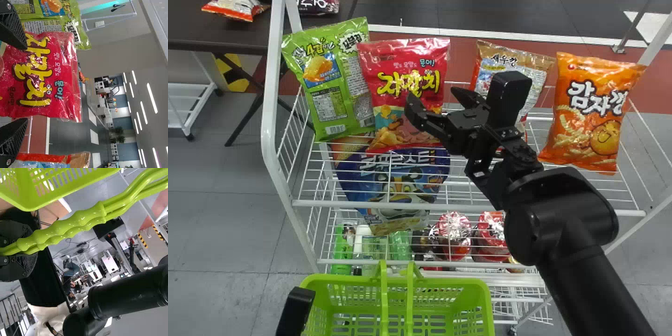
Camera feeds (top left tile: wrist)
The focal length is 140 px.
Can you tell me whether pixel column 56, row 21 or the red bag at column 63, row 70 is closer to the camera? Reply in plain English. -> The red bag at column 63, row 70, by the look of it.
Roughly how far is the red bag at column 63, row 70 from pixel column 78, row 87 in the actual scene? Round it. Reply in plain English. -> Roughly 4cm.
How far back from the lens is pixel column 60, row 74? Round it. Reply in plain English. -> About 22cm from the camera.
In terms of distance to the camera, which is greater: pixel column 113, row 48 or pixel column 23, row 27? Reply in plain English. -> It's pixel column 113, row 48.
